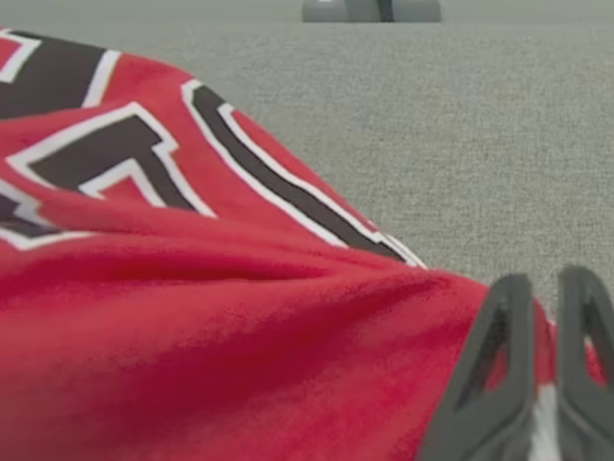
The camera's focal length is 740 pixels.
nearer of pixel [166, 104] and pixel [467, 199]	Pixel [166, 104]
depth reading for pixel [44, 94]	16 centimetres
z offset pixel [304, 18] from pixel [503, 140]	40 centimetres
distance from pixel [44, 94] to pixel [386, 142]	12 centimetres
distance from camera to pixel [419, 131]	25 centimetres
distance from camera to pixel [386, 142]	25 centimetres
